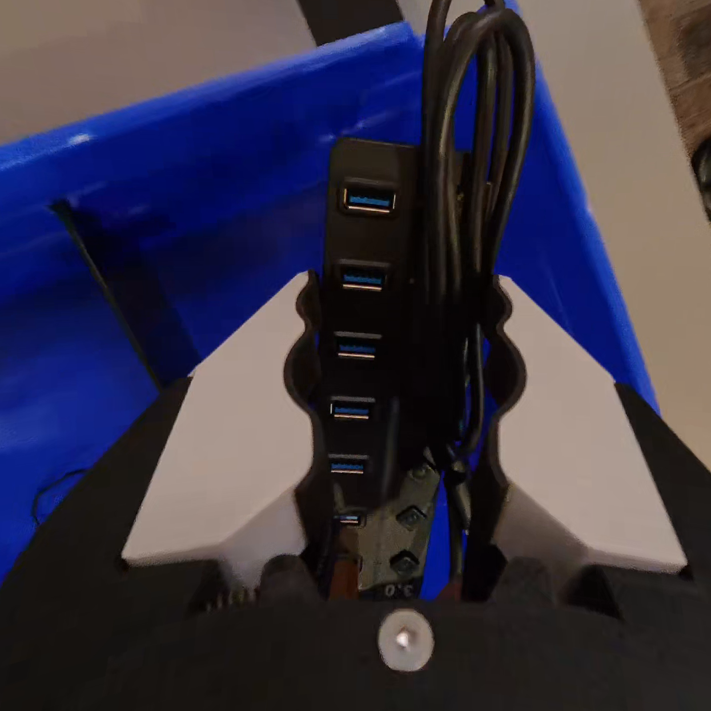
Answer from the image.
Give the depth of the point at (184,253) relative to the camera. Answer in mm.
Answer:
216mm.
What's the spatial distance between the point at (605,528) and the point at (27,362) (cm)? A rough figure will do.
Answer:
23cm.
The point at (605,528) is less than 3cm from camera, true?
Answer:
No.
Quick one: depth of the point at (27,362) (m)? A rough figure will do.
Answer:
0.21m.
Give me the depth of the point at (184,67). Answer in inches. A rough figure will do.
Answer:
8in.
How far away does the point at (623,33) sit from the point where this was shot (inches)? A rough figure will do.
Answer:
9in.
